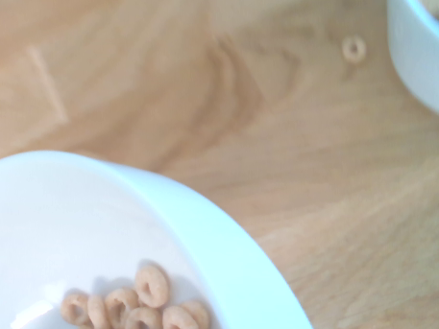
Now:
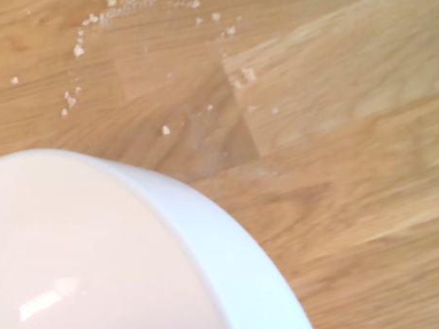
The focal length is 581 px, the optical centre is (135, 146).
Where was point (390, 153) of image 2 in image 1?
out of view
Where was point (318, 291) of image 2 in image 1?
out of view
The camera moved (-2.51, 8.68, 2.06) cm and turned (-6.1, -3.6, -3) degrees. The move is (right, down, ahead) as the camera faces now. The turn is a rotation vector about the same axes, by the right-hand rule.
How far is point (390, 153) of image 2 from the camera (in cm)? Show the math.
In image 1: out of view, so can't triangulate
Estimated depth ~ 25.2 cm
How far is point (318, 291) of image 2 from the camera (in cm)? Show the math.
In image 1: out of view, so can't triangulate
Estimated depth ~ 25.0 cm
